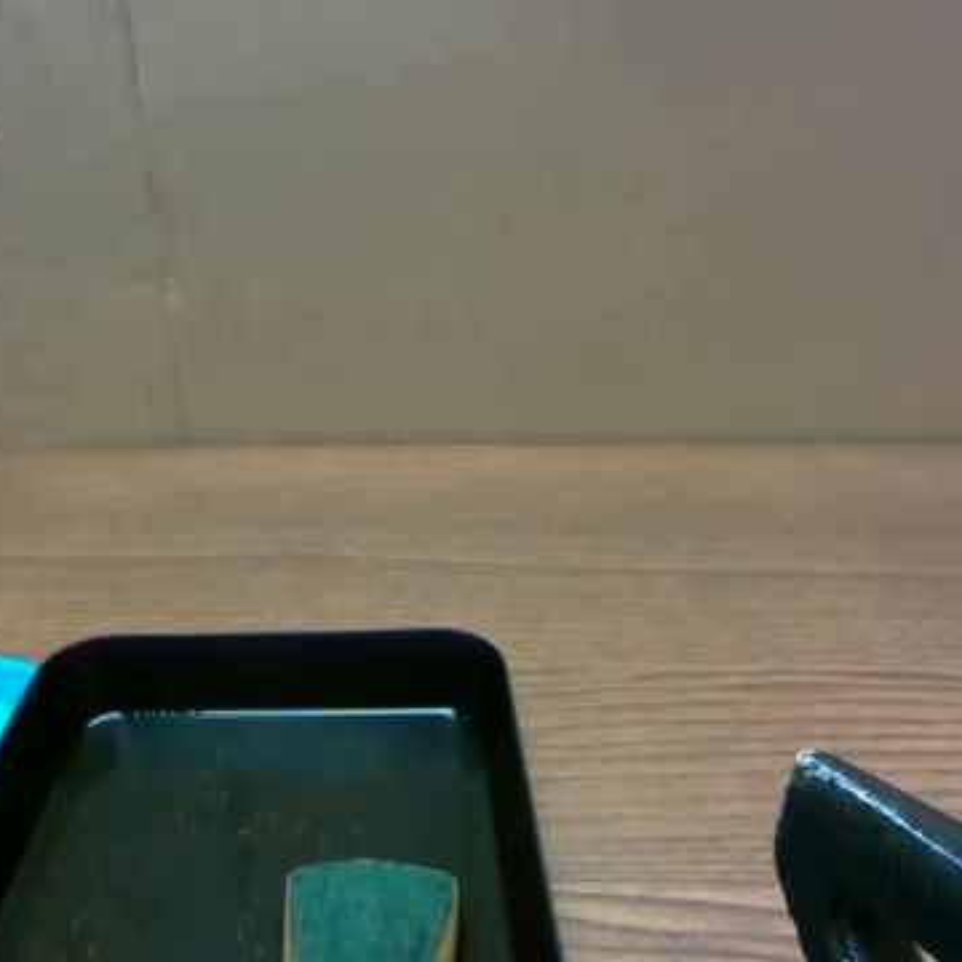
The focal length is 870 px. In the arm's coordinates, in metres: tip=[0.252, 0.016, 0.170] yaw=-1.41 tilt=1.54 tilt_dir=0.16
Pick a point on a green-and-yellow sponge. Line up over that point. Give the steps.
Green-and-yellow sponge: at (372, 904)
Spot straight below the gripper: below the image
Offset right in the image ≈ -0.003 m
Offset up in the image ≈ 0.106 m
Image right, in the arm's axes = (cos(yaw), sin(yaw)) = (cos(-1.41), sin(-1.41)) = (0.160, -0.987)
Image up, in the arm's axes = (-sin(yaw), cos(yaw)) = (0.987, 0.160)
Move = offset right × image right + offset up × image up = -0.003 × (0.160, -0.987) + 0.106 × (0.987, 0.160) = (0.104, 0.020) m
New position = tip + move = (0.252, 0.016) + (0.104, 0.020) = (0.356, 0.036) m
Distance to move = √(0.104² + 0.020²) = 0.106 m
Already lined up (within 0.02 m)? 0.106 ≥ 0.02, so no
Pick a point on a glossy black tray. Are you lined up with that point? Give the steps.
Glossy black tray: at (260, 664)
Spot straight below the gripper: below the image
Offset right in the image ≈ -0.050 m
Offset up in the image ≈ 0.225 m
Image right, in the arm's axes = (cos(yaw), sin(yaw)) = (cos(-1.41), sin(-1.41)) = (0.160, -0.987)
Image up, in the arm's axes = (-sin(yaw), cos(yaw)) = (0.987, 0.160)
Move = offset right × image right + offset up × image up = -0.050 × (0.160, -0.987) + 0.225 × (0.987, 0.160) = (0.214, 0.085) m
New position = tip + move = (0.252, 0.016) + (0.214, 0.085) = (0.466, 0.101) m
Distance to move = √(0.214² + 0.085²) = 0.230 m
Lined up (within 0.02 m)? 0.230 ≥ 0.02, so no
